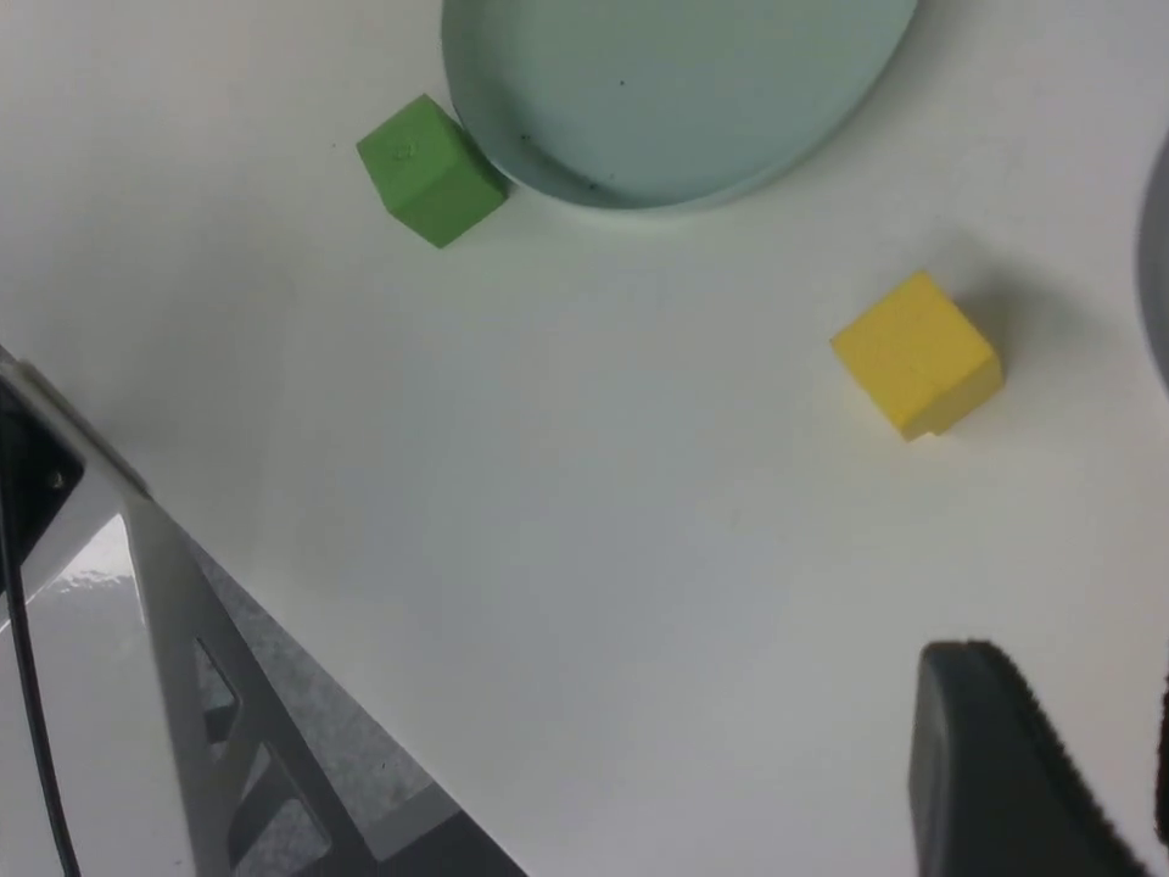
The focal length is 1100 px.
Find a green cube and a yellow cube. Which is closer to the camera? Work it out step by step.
Green cube: pixel (436, 178), depth ≈ 39.8 cm
Yellow cube: pixel (917, 355), depth ≈ 31.8 cm
Depths: 31.8 < 39.8
Answer: yellow cube
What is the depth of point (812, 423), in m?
0.362
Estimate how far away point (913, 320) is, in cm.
32.0
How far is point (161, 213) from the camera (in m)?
0.495
